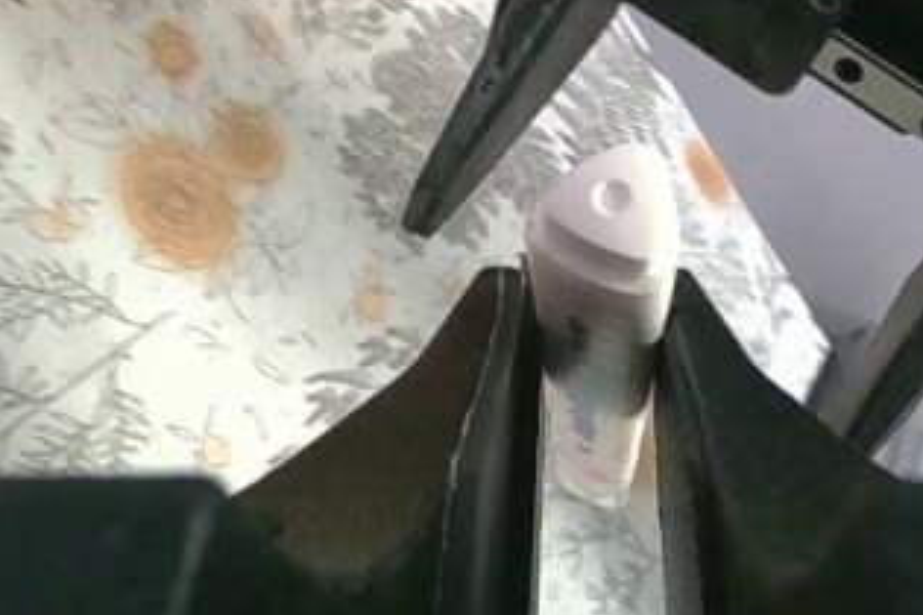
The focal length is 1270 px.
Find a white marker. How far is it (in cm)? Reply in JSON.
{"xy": [602, 224], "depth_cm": 10.6}
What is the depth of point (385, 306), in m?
0.435
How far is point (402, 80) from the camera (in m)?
0.507
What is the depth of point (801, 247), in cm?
80.5
